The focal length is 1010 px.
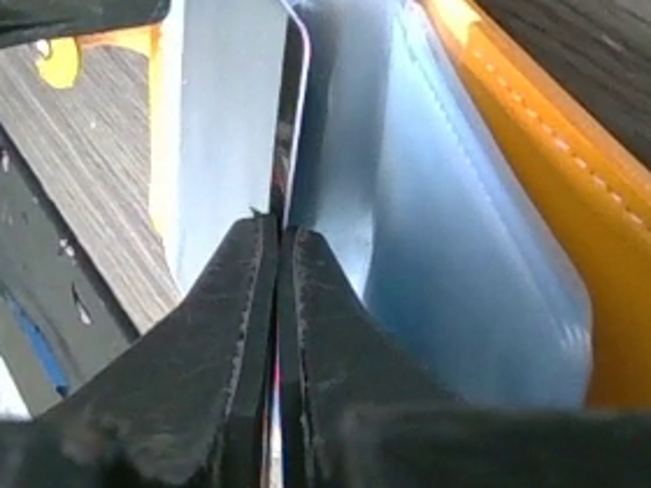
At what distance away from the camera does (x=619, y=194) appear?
0.109 meters

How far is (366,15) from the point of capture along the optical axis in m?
0.130

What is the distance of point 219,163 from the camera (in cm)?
17.0

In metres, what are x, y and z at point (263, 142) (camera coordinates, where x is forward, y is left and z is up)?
(0.152, 0.009, 0.016)

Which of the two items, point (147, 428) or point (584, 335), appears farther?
point (584, 335)

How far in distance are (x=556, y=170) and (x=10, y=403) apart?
1.111 feet

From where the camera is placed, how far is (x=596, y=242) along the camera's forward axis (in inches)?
4.40

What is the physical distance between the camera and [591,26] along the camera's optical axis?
0.382 feet

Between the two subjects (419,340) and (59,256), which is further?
(59,256)

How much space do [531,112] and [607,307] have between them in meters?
0.024

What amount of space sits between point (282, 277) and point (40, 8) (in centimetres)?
8.7

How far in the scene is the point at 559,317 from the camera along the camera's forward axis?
0.360 feet

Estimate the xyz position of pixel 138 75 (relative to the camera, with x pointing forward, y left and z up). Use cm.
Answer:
(23.1, 4.4, 4.0)

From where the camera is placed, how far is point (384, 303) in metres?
0.139

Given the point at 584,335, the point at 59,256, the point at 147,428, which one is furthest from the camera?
the point at 59,256

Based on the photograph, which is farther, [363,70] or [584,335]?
[363,70]

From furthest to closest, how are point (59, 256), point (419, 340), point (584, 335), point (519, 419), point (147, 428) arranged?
point (59, 256) > point (419, 340) > point (584, 335) > point (147, 428) > point (519, 419)

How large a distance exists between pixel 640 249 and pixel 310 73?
50 mm

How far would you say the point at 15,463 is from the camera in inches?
1.34

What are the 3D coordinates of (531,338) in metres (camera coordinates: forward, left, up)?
(0.113, -0.023, -0.010)

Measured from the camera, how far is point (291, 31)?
0.443ft
